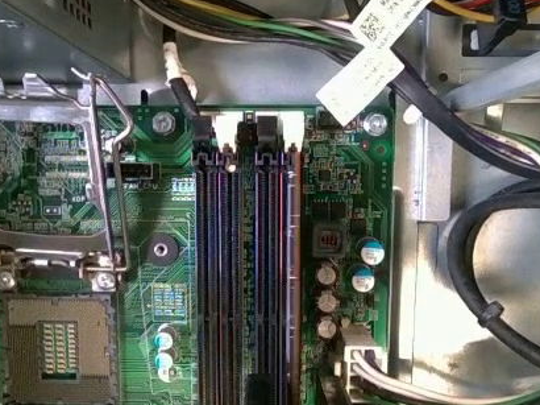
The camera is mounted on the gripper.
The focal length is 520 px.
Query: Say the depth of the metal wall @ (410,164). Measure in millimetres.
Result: 188 millimeters.
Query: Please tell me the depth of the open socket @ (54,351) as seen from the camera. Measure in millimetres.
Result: 185 millimeters.
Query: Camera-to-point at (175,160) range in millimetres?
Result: 180 millimeters.
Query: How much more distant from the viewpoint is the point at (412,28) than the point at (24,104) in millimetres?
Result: 32 millimeters.
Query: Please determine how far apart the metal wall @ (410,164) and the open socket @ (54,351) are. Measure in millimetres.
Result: 145 millimeters.
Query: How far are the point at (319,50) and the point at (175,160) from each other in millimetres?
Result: 60 millimeters.
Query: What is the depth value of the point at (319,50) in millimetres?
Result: 171 millimeters.
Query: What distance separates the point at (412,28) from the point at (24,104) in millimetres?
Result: 130 millimeters.
